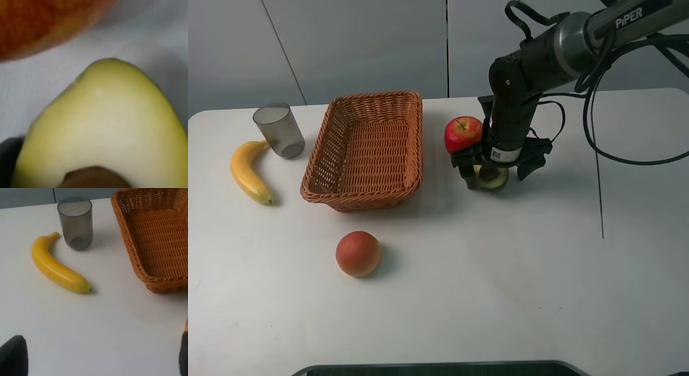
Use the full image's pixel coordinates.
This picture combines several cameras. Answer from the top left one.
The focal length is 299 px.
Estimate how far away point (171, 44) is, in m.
0.122
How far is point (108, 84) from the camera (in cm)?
9.1
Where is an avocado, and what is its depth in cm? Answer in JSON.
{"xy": [116, 133], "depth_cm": 9.2}
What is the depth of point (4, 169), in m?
0.102
